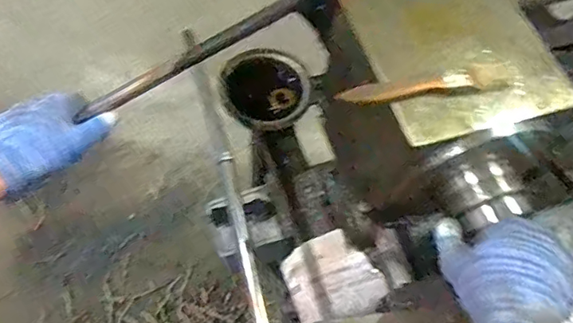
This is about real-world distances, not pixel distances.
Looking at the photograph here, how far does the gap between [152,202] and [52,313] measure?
15.42 inches

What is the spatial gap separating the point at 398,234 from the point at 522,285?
0.666 feet

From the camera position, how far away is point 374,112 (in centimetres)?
70.5

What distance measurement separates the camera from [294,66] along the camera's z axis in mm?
756

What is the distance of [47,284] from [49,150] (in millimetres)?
1040

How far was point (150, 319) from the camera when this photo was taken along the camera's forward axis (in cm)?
132.3

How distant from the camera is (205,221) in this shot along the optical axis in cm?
145.9

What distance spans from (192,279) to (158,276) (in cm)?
9.3

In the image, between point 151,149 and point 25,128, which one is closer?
point 25,128

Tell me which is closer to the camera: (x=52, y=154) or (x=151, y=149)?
(x=52, y=154)

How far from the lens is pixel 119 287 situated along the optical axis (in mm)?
1367

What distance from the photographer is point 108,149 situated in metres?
1.525

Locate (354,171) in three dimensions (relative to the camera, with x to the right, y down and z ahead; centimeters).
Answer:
(9.3, 1.3, 71.6)

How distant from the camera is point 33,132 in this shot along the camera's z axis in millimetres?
468

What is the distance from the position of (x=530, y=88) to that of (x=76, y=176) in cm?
133.5

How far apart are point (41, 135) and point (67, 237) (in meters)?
1.060

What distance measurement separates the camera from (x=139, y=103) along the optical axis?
1544 mm

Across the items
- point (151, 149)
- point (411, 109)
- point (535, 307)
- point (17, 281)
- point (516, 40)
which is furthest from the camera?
point (151, 149)

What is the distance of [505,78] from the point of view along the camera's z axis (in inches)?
17.22

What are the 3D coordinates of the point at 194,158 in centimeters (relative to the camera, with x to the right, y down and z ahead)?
(-27.6, -0.9, 152.9)

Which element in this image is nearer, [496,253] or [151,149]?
[496,253]

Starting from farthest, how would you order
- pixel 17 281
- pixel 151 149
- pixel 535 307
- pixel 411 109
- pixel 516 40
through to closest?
pixel 151 149
pixel 17 281
pixel 516 40
pixel 411 109
pixel 535 307

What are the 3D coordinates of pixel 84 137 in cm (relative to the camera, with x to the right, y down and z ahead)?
(-19.5, -2.3, 49.2)
